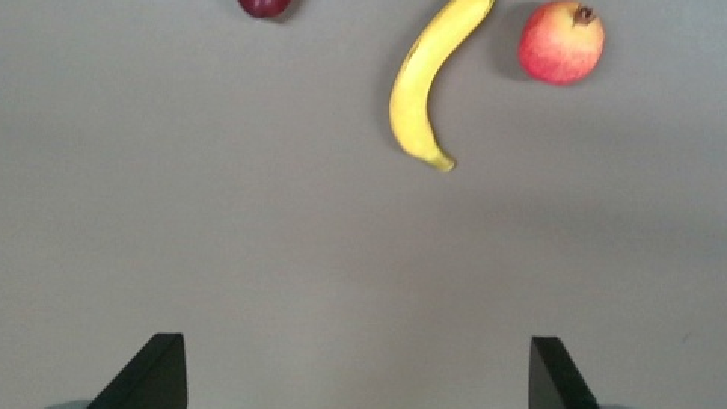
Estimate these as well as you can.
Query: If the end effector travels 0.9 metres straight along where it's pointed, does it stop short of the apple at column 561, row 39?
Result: Nope.
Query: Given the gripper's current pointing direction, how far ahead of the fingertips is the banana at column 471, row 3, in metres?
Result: I'd say 0.41 metres.
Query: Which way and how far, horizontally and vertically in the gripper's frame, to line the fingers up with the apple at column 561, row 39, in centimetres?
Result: The alignment correction needed for the apple at column 561, row 39 in the gripper's frame is 16 centimetres to the right and 12 centimetres up.
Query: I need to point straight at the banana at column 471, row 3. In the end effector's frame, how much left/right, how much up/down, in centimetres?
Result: It's 8 centimetres to the right and 16 centimetres up.
